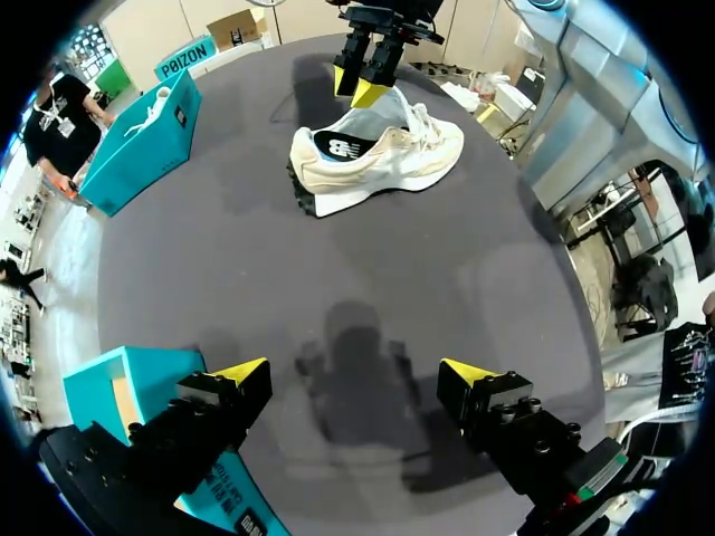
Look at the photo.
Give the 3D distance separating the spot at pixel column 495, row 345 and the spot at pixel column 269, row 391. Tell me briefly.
Best guess: 0.296 m.
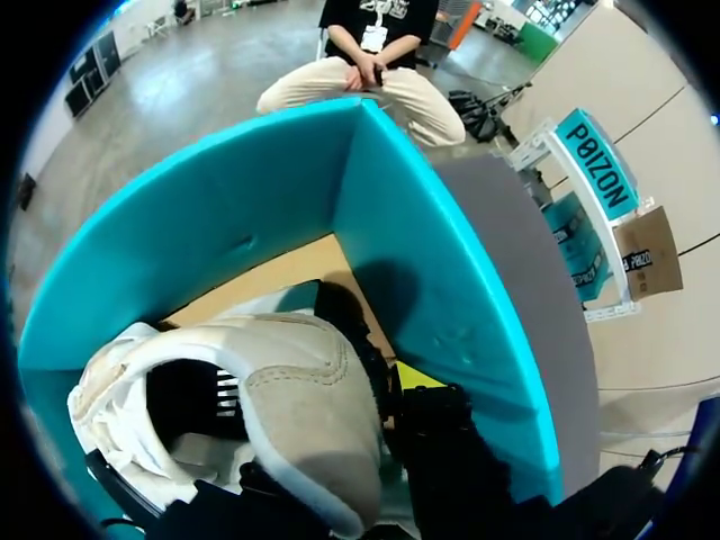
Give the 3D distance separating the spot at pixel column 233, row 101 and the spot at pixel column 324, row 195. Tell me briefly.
Best guess: 1.858 m.
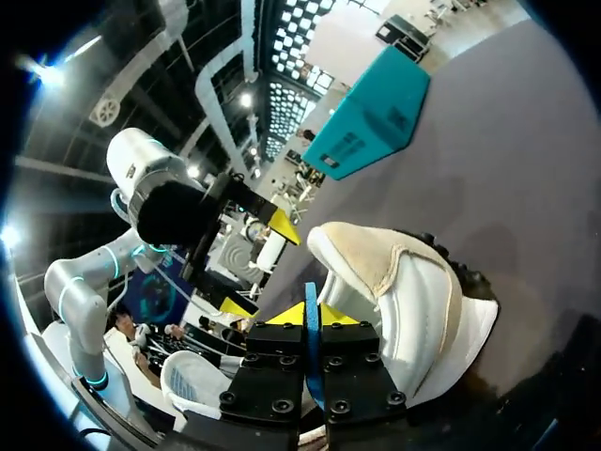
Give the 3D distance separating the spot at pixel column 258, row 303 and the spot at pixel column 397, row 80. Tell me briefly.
Best guess: 0.910 m.
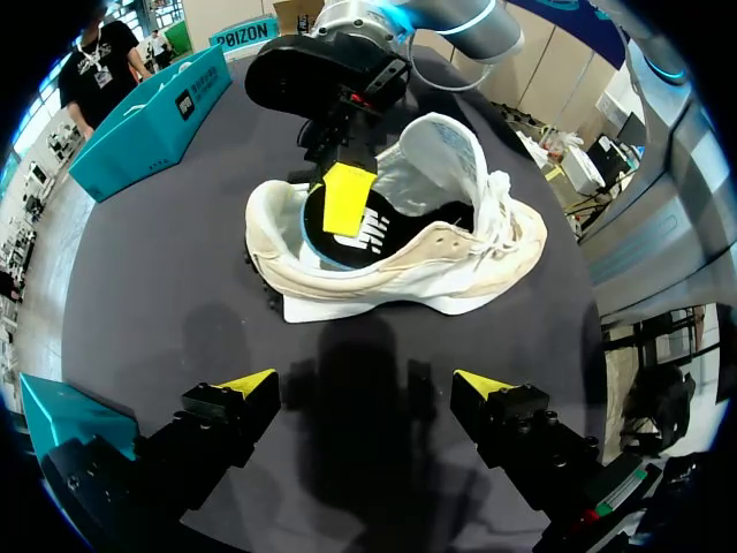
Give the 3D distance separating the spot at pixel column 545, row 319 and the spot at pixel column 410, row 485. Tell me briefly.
Best guess: 0.234 m.
